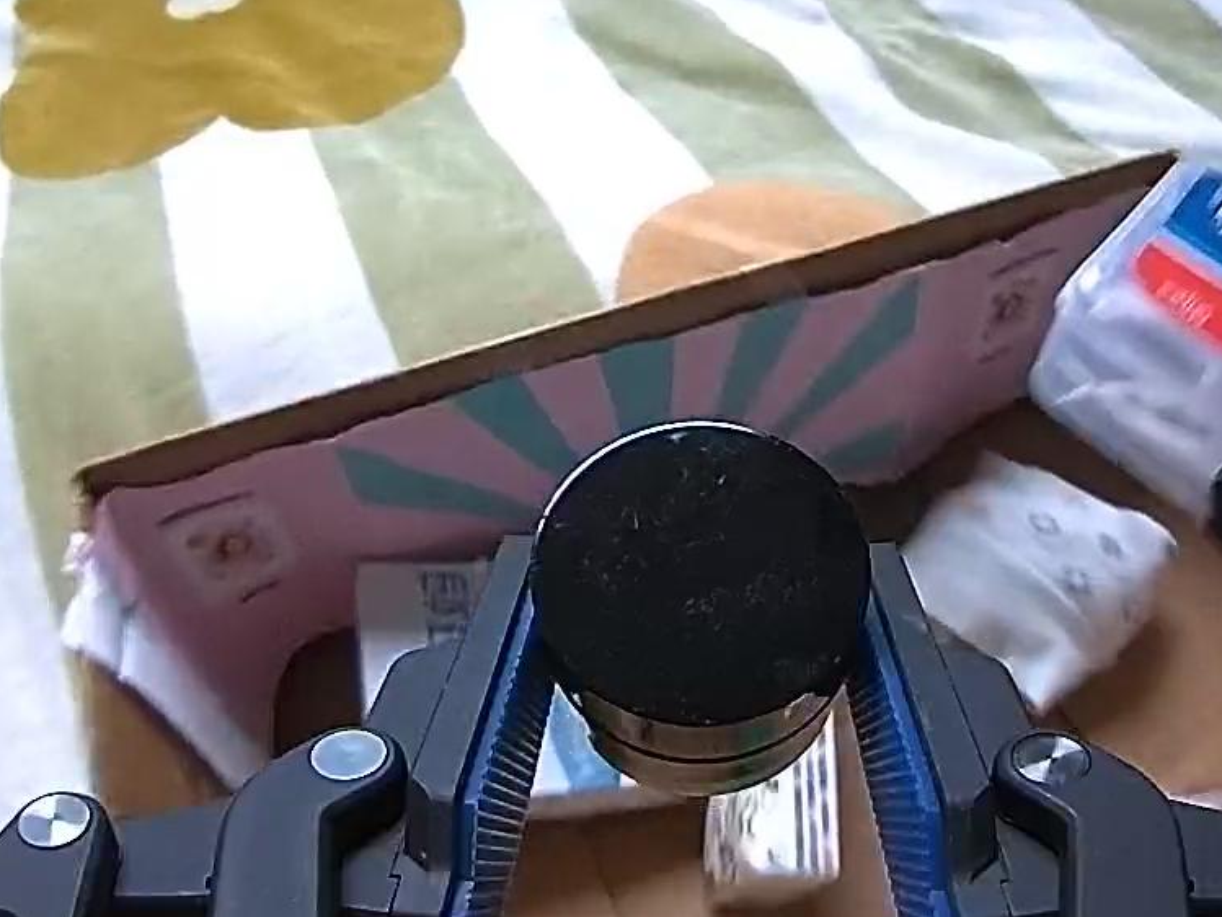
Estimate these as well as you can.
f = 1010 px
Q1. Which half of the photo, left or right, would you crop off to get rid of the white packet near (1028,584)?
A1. right

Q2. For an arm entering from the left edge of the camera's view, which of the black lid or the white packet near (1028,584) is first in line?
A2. the black lid

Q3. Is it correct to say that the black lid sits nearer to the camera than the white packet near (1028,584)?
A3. yes

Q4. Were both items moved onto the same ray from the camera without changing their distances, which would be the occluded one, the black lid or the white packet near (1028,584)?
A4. the white packet

